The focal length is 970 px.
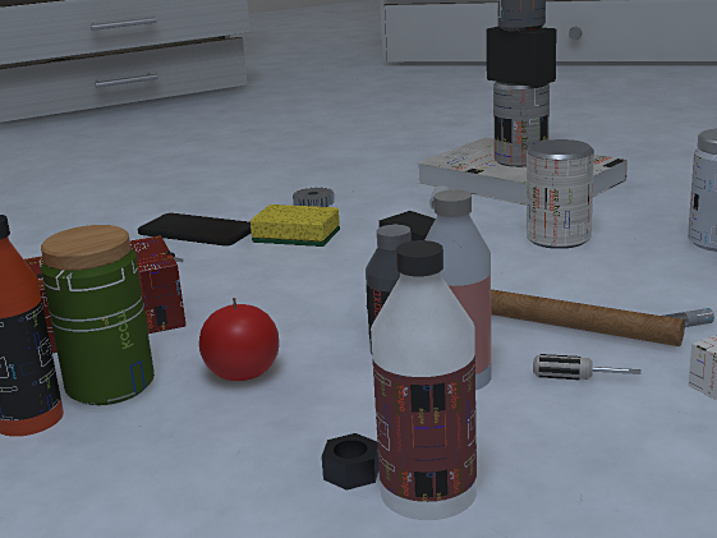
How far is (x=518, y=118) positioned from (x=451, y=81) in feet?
2.518

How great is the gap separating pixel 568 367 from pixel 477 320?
0.091m

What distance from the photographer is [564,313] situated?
89.7cm

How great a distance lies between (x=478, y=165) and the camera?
1325mm

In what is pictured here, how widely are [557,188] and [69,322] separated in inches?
21.74

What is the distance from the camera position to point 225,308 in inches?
33.14

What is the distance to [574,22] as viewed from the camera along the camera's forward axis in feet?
6.722

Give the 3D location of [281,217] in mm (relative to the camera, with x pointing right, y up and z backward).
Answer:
(-93, 62, -1168)

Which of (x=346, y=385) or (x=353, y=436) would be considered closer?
(x=353, y=436)

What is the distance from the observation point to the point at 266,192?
137.0 cm

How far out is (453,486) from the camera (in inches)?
25.45

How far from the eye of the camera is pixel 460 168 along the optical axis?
1319mm

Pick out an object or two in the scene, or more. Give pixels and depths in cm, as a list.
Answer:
- screwdriver (571,367): 81.1 cm
- bottle (424,391): 61.6 cm

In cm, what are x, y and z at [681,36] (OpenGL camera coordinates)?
(66.3, 47.7, -199.2)

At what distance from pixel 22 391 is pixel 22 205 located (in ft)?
2.213

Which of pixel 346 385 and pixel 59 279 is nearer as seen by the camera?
pixel 59 279

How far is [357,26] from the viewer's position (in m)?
2.855
